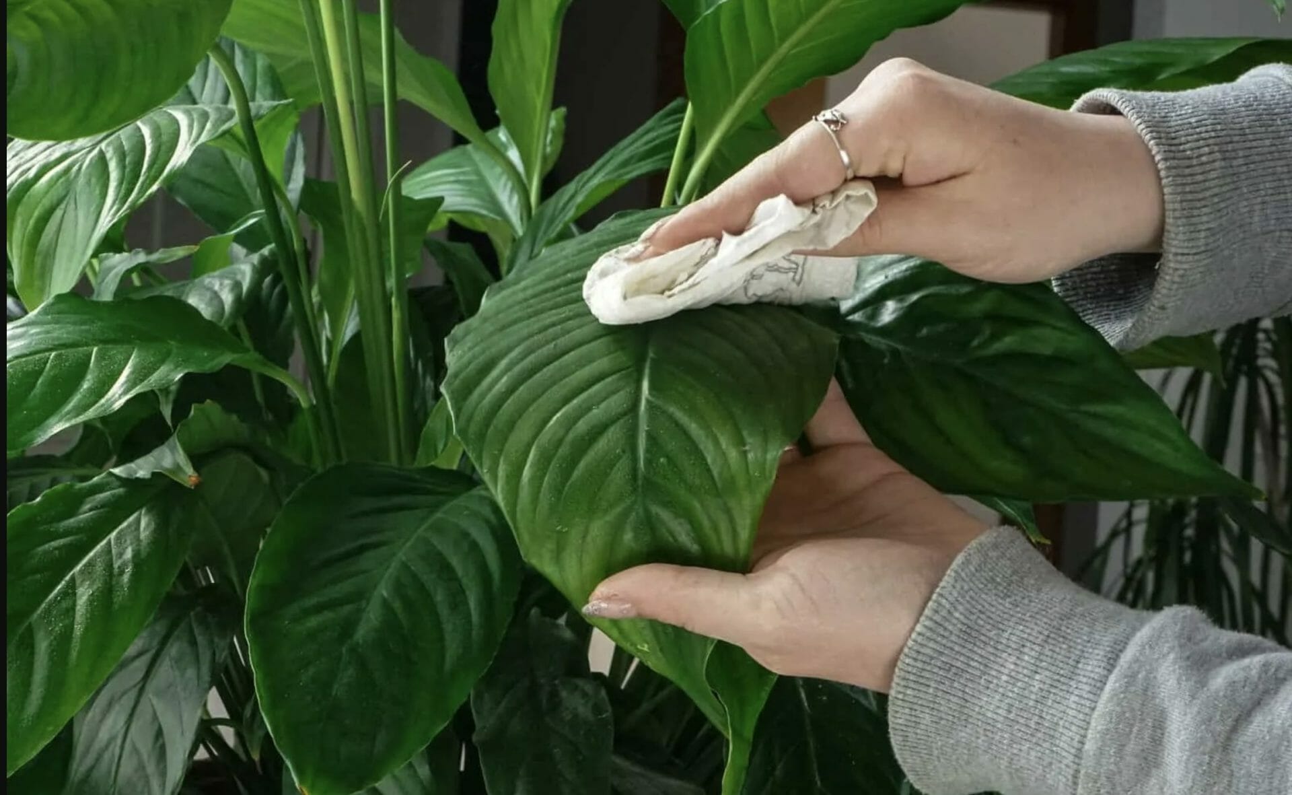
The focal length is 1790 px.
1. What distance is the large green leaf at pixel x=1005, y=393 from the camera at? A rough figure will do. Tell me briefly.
The camera is 54cm from the large green leaf at pixel x=1005, y=393.
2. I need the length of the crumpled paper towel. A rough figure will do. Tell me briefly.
It measures roughly 8cm.
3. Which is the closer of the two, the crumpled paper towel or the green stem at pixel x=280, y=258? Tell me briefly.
The crumpled paper towel is closer.
